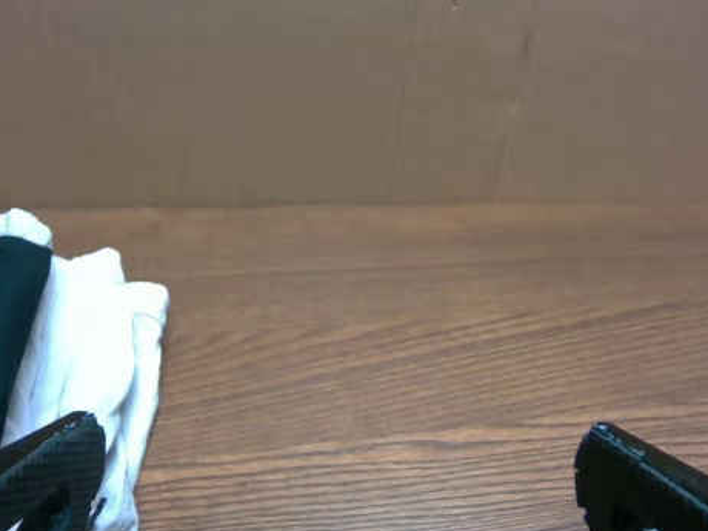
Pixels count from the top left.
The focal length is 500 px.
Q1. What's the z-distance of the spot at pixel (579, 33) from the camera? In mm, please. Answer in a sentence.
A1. From the viewpoint of this photo, the spot at pixel (579, 33) is 598 millimeters away.

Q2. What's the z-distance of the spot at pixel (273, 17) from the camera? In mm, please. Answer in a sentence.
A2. From the viewpoint of this photo, the spot at pixel (273, 17) is 520 millimeters away.

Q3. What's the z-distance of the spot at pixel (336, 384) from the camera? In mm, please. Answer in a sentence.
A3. From the viewpoint of this photo, the spot at pixel (336, 384) is 357 millimeters away.

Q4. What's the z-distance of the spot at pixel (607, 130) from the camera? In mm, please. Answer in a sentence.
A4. From the viewpoint of this photo, the spot at pixel (607, 130) is 674 millimeters away.

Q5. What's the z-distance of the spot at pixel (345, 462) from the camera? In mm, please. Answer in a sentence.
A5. From the viewpoint of this photo, the spot at pixel (345, 462) is 298 millimeters away.

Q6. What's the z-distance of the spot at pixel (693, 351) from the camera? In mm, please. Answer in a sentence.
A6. From the viewpoint of this photo, the spot at pixel (693, 351) is 423 millimeters away.

